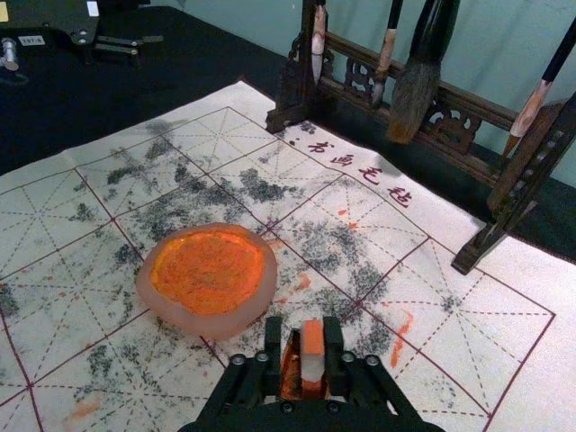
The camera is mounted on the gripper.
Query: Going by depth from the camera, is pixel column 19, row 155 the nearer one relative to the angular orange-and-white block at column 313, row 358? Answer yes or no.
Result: No
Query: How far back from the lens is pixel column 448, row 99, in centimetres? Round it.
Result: ~27 centimetres
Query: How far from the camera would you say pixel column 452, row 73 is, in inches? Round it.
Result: ~15 inches
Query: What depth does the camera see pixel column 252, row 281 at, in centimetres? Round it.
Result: ~25 centimetres
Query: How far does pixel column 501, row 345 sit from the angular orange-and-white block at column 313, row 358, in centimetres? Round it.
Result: ~17 centimetres
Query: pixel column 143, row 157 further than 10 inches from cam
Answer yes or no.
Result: Yes
